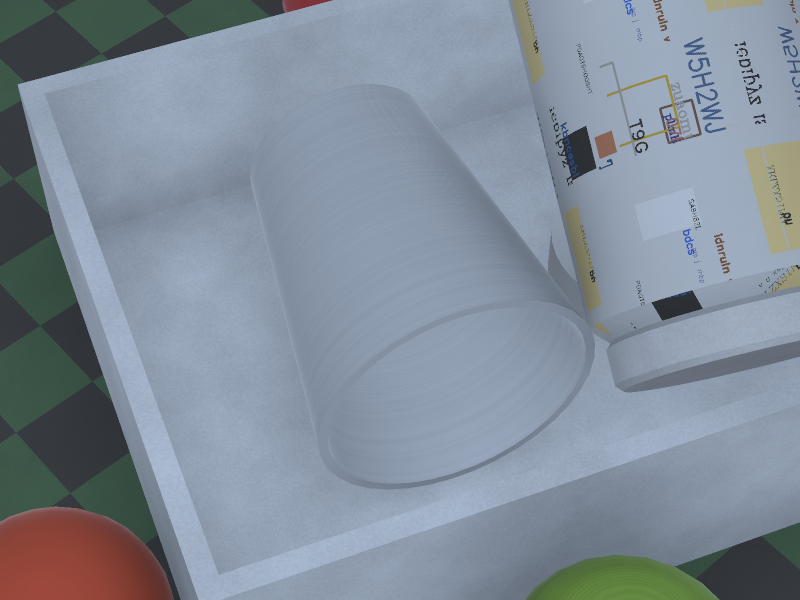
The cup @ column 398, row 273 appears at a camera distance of 0.52m.
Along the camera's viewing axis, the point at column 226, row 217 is 0.64m out.
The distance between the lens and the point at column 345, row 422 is 0.56m.
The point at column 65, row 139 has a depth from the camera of 0.60m.
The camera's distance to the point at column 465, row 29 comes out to 0.63m.
